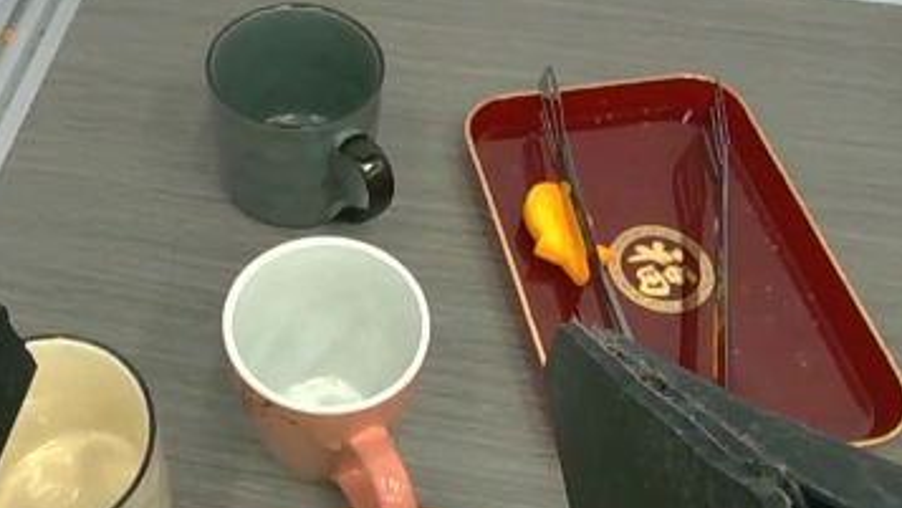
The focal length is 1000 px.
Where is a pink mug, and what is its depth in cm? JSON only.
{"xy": [327, 319], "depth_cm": 44.1}
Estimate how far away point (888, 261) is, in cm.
52.7
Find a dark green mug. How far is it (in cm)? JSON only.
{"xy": [291, 72], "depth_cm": 54.4}
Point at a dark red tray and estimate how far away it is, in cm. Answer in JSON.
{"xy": [814, 362], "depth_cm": 48.8}
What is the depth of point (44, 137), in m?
0.582
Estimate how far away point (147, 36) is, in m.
0.634
